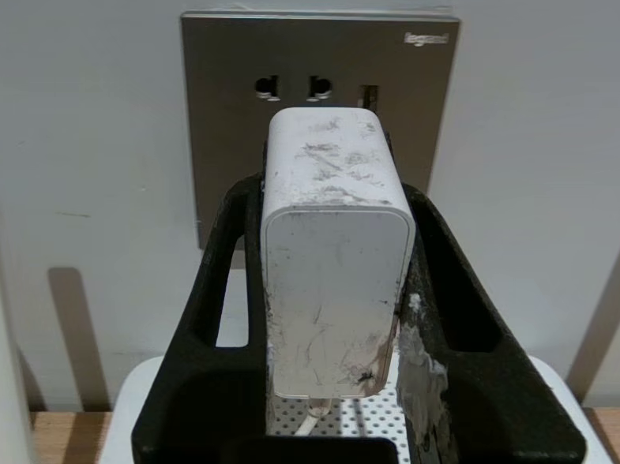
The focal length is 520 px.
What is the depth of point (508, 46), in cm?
17.4
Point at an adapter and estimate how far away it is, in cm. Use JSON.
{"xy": [332, 258], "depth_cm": 9.9}
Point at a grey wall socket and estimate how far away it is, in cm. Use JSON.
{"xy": [321, 60], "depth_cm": 16.7}
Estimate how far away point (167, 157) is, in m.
0.191
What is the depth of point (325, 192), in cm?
9.6
